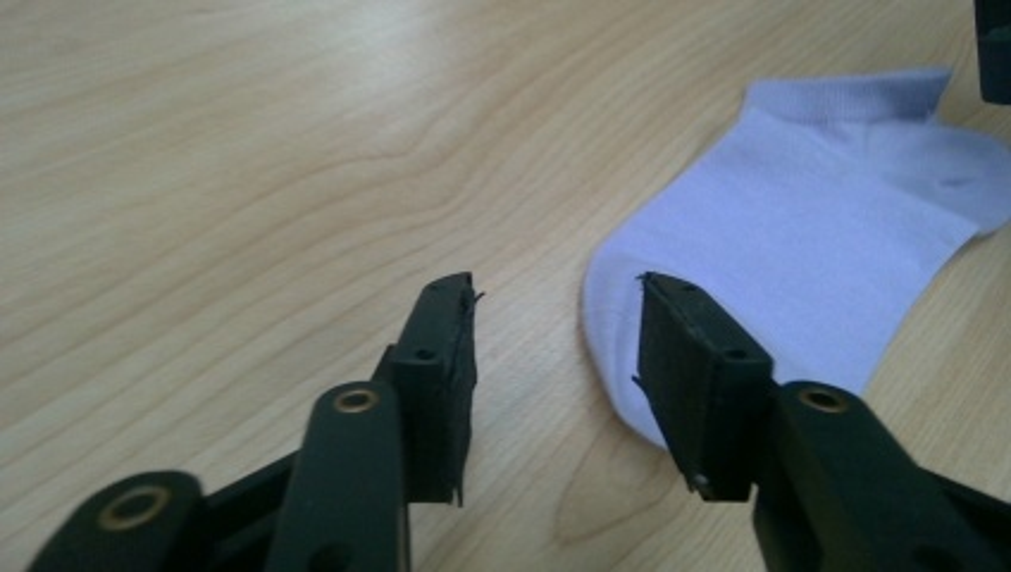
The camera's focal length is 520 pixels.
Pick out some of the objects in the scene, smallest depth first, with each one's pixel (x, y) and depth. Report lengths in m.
1. black plastic part: [866, 504], 0.063 m
2. black plastic part: [146, 520], 0.063 m
3. black plastic part: [344, 506], 0.063 m
4. black plastic part: [432, 368], 0.086 m
5. black plastic part: [706, 384], 0.089 m
6. light purple cloth: [826, 210], 0.178 m

